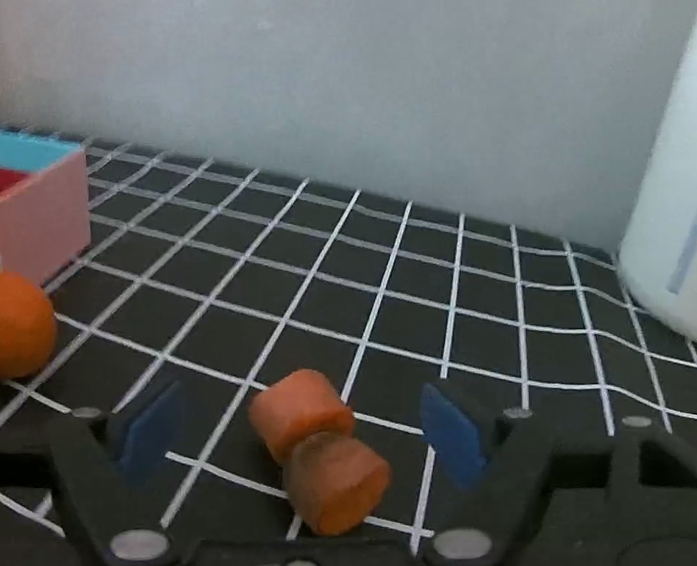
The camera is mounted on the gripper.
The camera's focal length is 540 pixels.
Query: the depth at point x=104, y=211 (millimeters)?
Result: ~327mm
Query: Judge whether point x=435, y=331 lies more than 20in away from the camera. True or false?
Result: false
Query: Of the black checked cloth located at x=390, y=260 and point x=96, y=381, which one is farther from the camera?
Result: the black checked cloth located at x=390, y=260
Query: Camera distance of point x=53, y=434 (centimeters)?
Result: ~8.0cm
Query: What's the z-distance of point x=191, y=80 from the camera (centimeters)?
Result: ~42.8cm
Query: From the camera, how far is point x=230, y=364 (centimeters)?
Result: ~23.0cm
